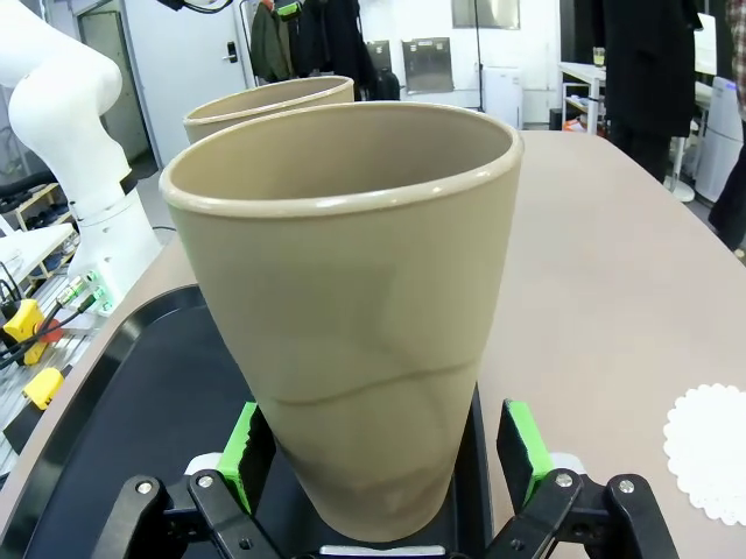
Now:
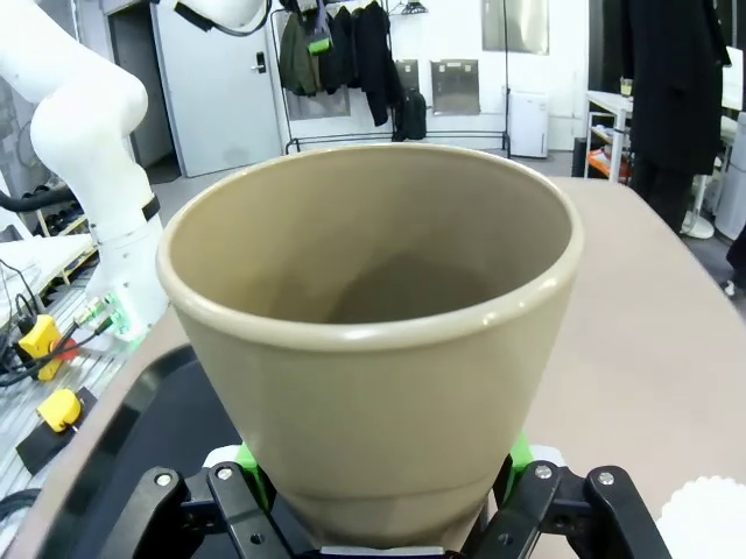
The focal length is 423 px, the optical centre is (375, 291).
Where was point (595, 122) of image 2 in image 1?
[569, 93]
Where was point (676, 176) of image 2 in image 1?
[653, 140]
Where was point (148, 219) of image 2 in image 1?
[126, 193]
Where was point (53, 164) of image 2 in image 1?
[31, 142]
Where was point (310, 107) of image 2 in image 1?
hidden
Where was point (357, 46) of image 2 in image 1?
[327, 29]
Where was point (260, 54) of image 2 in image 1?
[231, 44]
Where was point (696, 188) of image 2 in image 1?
[674, 153]
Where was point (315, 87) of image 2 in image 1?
[287, 73]
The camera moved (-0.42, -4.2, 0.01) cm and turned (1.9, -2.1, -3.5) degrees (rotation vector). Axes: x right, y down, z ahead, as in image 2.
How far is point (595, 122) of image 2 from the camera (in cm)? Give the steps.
Same point in image 1: (569, 93)
Lens distortion: too large to triangulate
Depth ~ 268.6 cm
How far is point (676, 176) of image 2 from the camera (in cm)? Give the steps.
Same point in image 1: (653, 140)
Lens distortion: too large to triangulate
Depth ~ 152.1 cm
